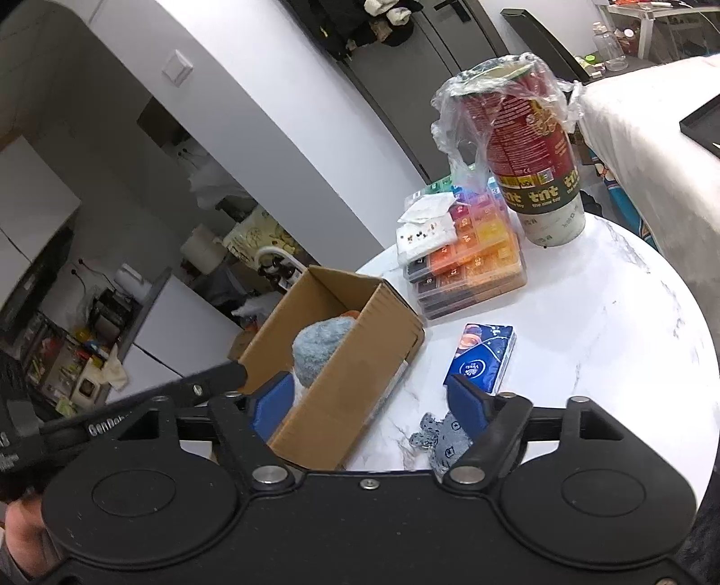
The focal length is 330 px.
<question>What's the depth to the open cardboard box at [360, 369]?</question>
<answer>31.7 centimetres, roughly.</answer>
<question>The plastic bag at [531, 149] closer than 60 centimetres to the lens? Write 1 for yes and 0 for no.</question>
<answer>1</answer>
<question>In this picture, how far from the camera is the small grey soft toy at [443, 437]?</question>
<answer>27.1 centimetres or so.</answer>
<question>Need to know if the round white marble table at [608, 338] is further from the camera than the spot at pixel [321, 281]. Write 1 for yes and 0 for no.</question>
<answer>0</answer>
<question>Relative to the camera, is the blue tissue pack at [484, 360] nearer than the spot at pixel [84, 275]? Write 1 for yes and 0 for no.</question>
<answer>1</answer>
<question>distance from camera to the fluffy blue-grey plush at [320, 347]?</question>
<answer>32.2 centimetres.</answer>
